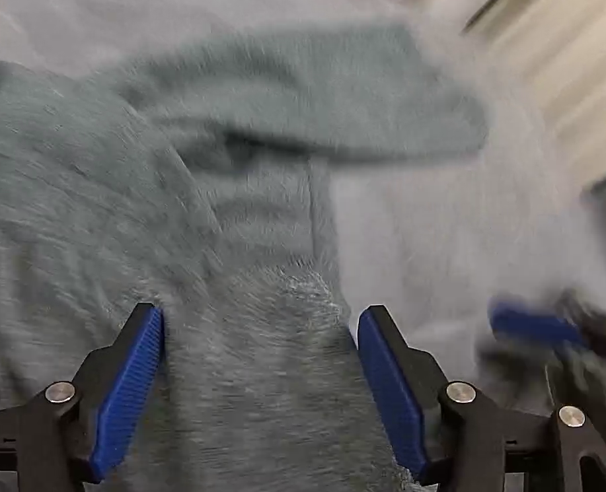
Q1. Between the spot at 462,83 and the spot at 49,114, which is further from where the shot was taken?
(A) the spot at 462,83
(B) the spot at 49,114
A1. A

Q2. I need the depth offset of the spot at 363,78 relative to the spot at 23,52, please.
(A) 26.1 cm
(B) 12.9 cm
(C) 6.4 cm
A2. B

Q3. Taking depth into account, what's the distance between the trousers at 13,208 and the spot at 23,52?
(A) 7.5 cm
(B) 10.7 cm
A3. B

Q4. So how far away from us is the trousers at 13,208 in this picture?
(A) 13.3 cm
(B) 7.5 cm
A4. A

